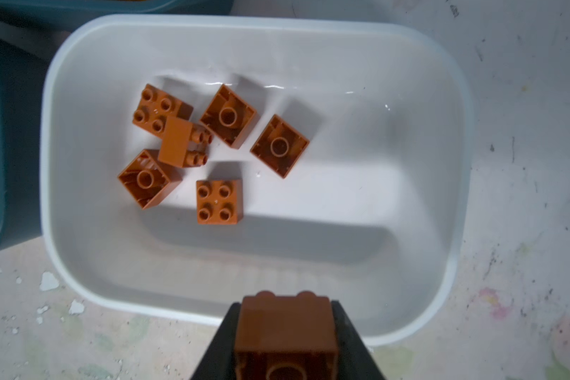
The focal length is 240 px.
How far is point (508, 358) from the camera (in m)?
0.193
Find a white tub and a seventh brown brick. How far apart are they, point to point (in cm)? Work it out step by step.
White tub: at (377, 182), depth ~ 19.1 cm
Seventh brown brick: at (286, 326), depth ~ 7.3 cm
Offset across the image ~ 8.4 cm
Depth offset = 19.1 - 7.3 = 11.8 cm
Distance = sqrt(offset across the image**2 + depth offset**2) = sqrt(8.4**2 + 11.8**2) = 14.5 cm
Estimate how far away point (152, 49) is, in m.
0.157
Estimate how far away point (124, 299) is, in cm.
15.0
